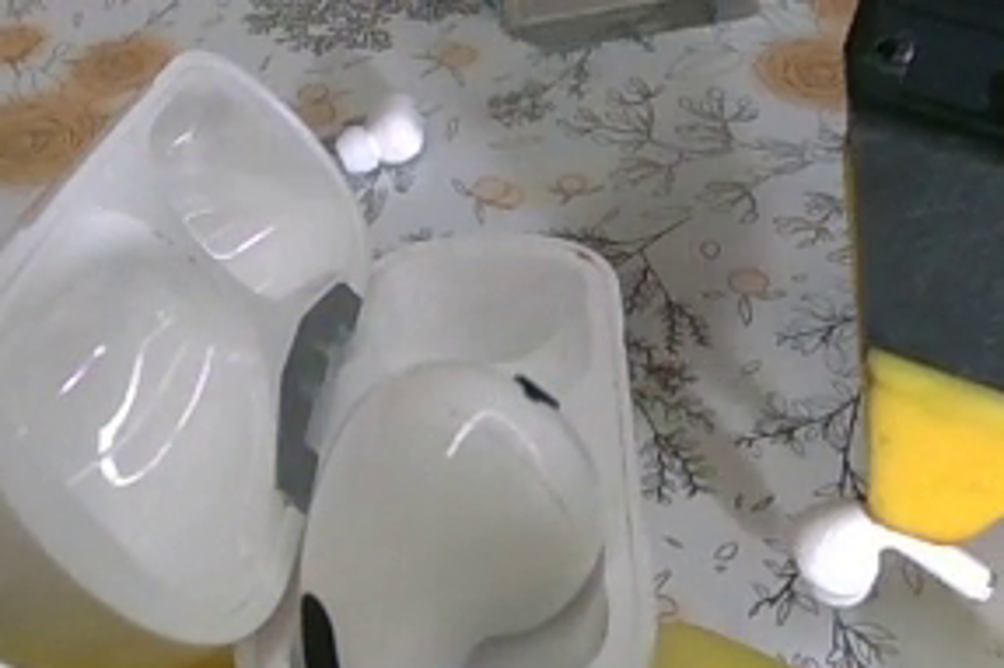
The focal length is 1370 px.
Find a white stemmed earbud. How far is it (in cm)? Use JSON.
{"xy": [449, 561], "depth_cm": 6.6}
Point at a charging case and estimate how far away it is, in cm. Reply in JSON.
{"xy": [113, 410], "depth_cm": 6.8}
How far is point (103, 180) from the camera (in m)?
0.08
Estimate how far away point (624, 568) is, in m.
0.07
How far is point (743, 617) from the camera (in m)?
0.24
